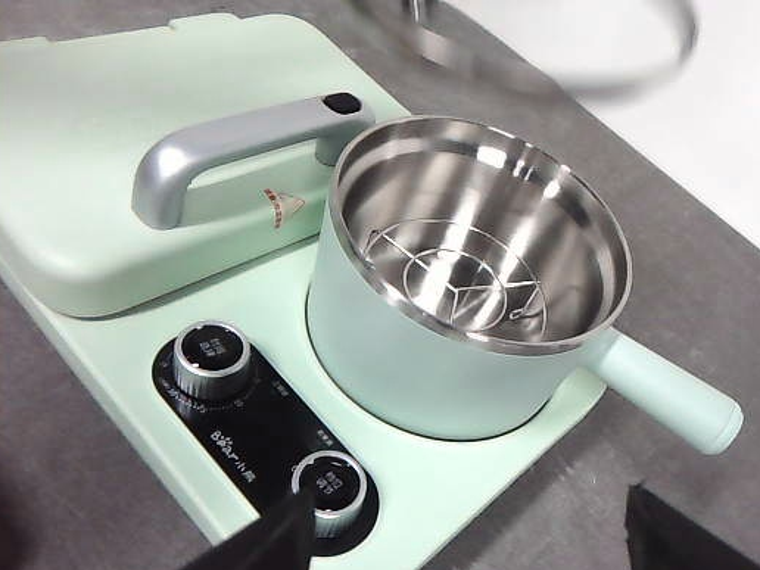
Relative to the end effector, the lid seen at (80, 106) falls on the left.
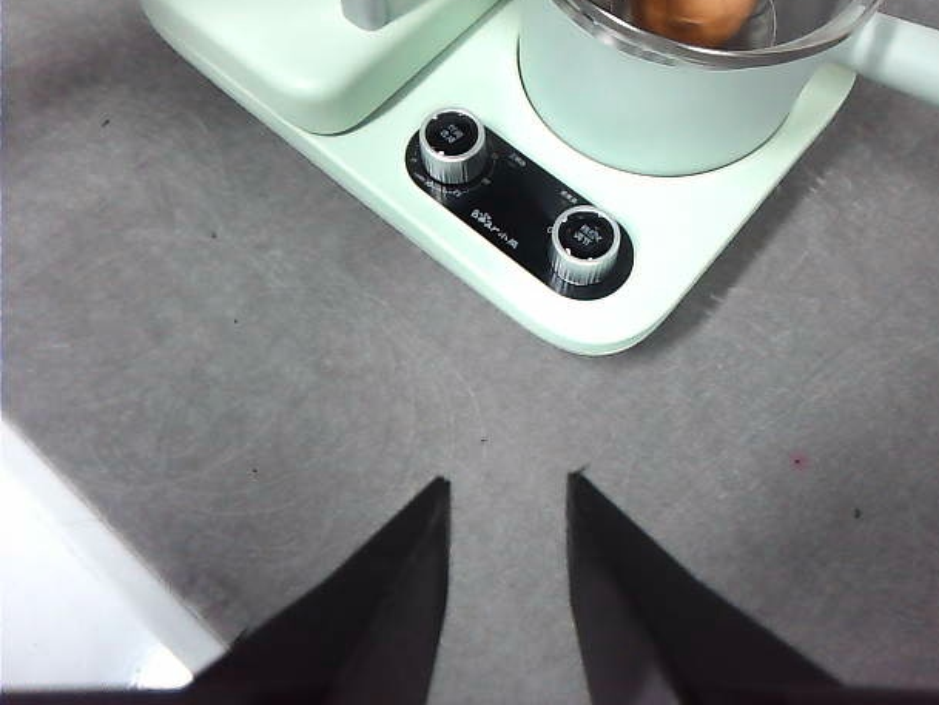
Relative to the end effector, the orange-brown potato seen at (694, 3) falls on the right.
